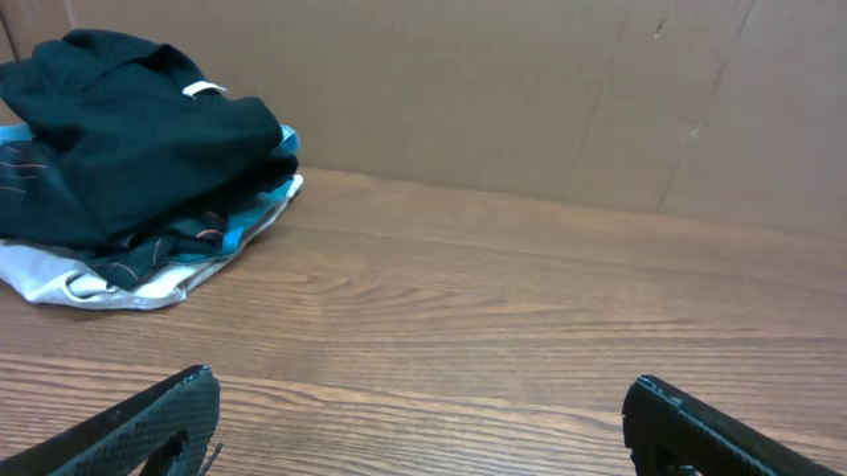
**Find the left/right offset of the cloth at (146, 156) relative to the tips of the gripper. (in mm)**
left: 200 mm

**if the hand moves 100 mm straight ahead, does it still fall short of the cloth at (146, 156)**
yes

